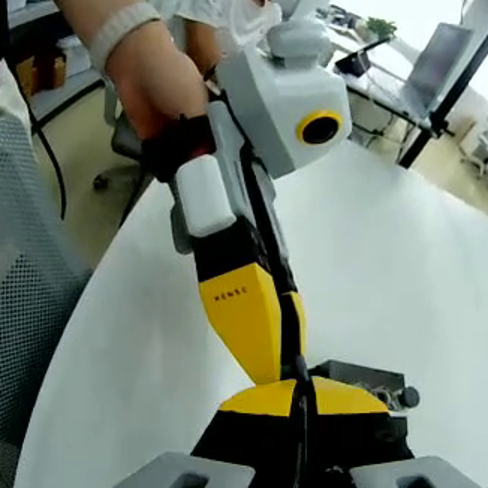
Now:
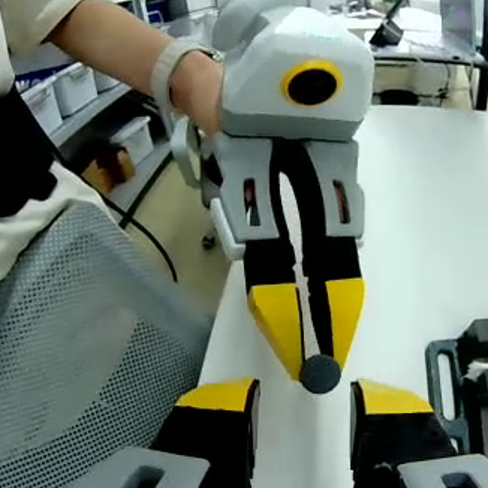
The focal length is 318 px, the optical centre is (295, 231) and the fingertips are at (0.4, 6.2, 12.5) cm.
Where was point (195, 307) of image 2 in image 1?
[72, 252]
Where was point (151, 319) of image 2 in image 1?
[32, 258]
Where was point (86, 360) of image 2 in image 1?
out of view
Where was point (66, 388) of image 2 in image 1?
out of view
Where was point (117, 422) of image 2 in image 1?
out of view
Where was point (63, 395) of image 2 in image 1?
out of view
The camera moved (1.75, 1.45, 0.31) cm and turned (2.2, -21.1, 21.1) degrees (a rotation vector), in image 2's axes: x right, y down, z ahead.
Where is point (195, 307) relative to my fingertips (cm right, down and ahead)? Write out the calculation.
Match in image 1: (72, 252)
Lens distortion: too large to triangulate
Estimated depth ≈ 28.3 cm
Right of the camera ≈ -9.4 cm
Down from the camera ≈ 7.2 cm
Offset = (right, down, depth) − fingertips = (-9.4, 7.2, 28.3) − (0.4, 6.2, 12.5) = (-9.8, 1.0, 15.8) cm
Would the fingertips close on that exact spot? no
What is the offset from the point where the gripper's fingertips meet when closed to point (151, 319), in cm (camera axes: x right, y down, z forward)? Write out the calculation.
Match in image 1: (32, 258)
Lens distortion: too large to triangulate
Estimated depth ≈ 24.8 cm
Right of the camera ≈ -12.4 cm
Down from the camera ≈ 7.7 cm
Offset = (right, down, depth) − fingertips = (-12.4, 7.7, 24.8) − (0.4, 6.2, 12.5) = (-12.8, 1.5, 12.3) cm
Would the fingertips close on that exact spot? no
